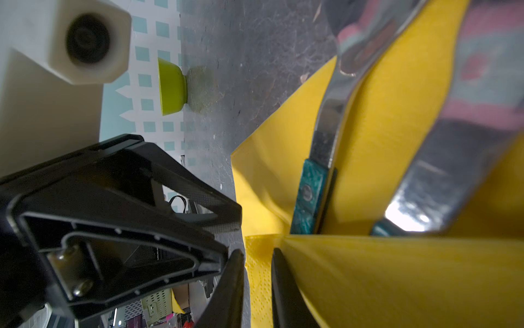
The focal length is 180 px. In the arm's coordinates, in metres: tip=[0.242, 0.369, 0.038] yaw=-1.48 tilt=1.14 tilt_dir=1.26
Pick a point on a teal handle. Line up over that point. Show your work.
Teal handle: pixel (313, 178)
Going straight down, the gripper lands at: (255, 262)
Error right in the picture ≈ 0.027 m
Error up in the picture ≈ 0.046 m
Picture right, in the arm's axes = (cos(yaw), sin(yaw)) = (cos(-1.48), sin(-1.48)) = (0.091, -0.996)
Picture up, in the arm's axes = (-sin(yaw), cos(yaw)) = (0.996, 0.091)
Move = error right × picture right + error up × picture up = 0.027 × (0.091, -0.996) + 0.046 × (0.996, 0.091) = (0.048, -0.023) m
New position = tip + move = (0.242, 0.369) + (0.048, -0.023) = (0.290, 0.346) m
Distance to move = √(0.048² + (-0.023)²) = 0.053 m
Lined up already (within 0.02 m)? 0.053 ≥ 0.02, so no
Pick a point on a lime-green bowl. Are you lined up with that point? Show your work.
Lime-green bowl: pixel (172, 79)
Going straight down, the gripper lands at: (255, 262)
Error right in the picture ≈ -0.345 m
Error up in the picture ≈ 0.170 m
Picture right, in the arm's axes = (cos(yaw), sin(yaw)) = (cos(-1.48), sin(-1.48)) = (0.091, -0.996)
Picture up, in the arm's axes = (-sin(yaw), cos(yaw)) = (0.996, 0.091)
Move = error right × picture right + error up × picture up = -0.345 × (0.091, -0.996) + 0.170 × (0.996, 0.091) = (0.138, 0.359) m
New position = tip + move = (0.242, 0.369) + (0.138, 0.359) = (0.380, 0.728) m
Distance to move = √(0.138² + 0.359²) = 0.385 m
Lined up (within 0.02 m)? 0.385 ≥ 0.02, so no
